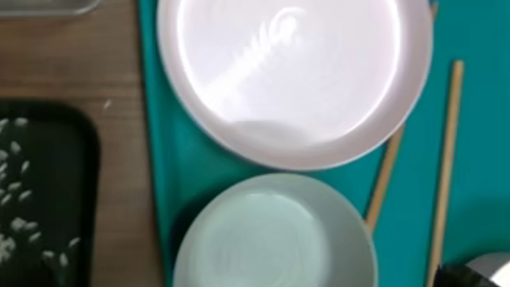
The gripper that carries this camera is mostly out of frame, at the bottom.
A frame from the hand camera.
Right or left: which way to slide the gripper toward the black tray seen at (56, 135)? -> Left.
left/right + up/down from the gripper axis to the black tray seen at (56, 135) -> 0.115 m left, then 0.080 m down.
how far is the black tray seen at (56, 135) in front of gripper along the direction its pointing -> 0.195 m.
